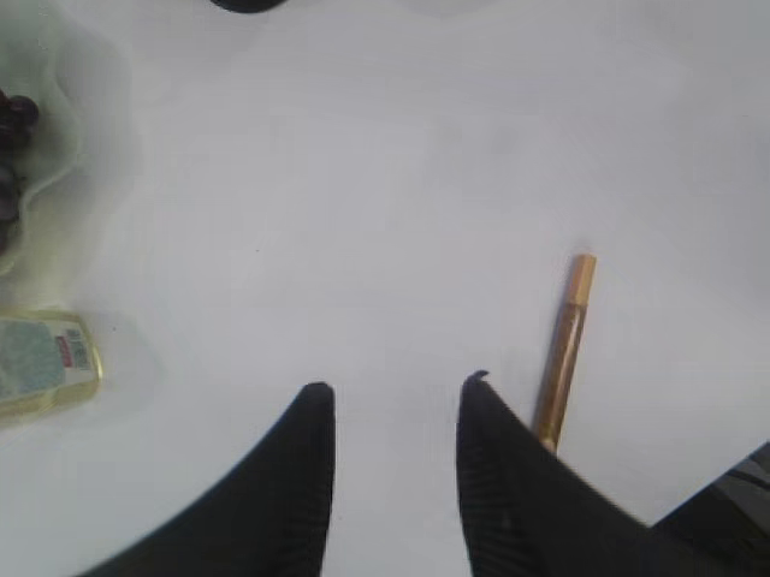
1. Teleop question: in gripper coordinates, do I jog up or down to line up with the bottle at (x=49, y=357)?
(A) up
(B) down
(B) down
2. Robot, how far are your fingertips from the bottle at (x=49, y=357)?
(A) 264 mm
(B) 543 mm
(A) 264 mm
